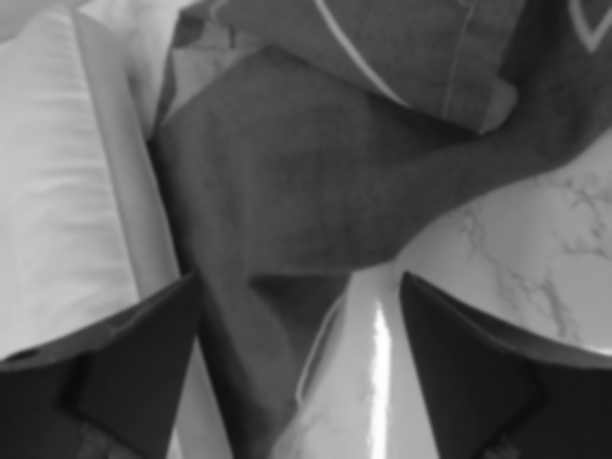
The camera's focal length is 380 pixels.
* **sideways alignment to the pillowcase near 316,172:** 0.3 inches to the right
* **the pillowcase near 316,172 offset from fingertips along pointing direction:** 2.7 inches
